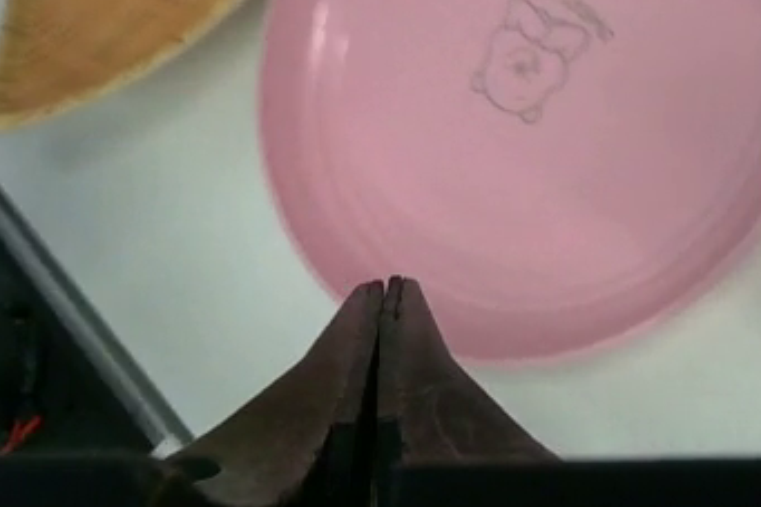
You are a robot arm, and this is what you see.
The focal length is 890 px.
how far is the pink plate at [550, 48] off the gripper centerline, left or right?
A) right: 1.9 inches B) left: 1.9 inches
-> A)
Moving forward 10 inches along where it's aimed, does the hand stay short of the pink plate at [550, 48]?
A) Yes B) No
-> B)
